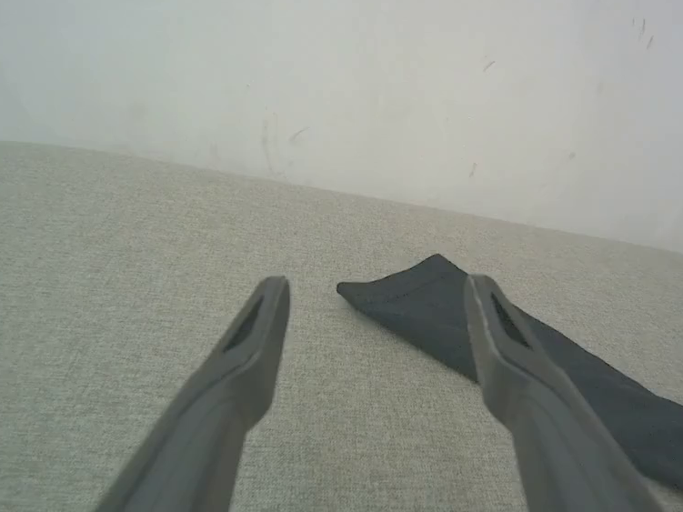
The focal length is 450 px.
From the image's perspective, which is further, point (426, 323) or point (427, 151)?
point (427, 151)

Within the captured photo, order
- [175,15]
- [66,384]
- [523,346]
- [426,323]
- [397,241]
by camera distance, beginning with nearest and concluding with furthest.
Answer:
[523,346] < [66,384] < [426,323] < [397,241] < [175,15]

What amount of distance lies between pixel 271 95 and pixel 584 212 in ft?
1.514

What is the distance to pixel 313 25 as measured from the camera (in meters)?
0.469

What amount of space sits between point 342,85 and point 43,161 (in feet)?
0.971

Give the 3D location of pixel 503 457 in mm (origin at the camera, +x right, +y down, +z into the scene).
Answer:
(74, 94, 207)

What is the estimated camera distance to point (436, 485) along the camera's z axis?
0.634 feet

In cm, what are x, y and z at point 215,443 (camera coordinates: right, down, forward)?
(-1.9, 2.9, 7.3)

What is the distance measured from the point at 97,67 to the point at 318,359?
0.443 m

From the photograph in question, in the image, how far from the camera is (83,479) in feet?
0.585

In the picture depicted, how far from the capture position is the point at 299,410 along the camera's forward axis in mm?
212

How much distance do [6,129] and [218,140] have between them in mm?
237

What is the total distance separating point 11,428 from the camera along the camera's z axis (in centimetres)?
19.1

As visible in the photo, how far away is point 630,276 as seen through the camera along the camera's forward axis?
15.01 inches

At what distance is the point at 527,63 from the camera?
488mm

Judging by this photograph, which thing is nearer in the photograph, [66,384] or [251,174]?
[66,384]

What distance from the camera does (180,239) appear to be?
1.009 feet

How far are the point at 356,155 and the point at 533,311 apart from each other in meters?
0.328

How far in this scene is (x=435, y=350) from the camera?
0.248 metres

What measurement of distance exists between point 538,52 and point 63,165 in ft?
1.601

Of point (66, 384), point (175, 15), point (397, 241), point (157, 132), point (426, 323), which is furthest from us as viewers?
point (157, 132)

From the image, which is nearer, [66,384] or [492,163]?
[66,384]

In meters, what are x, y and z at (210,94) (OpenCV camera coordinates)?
(-0.148, -0.183, 0.515)
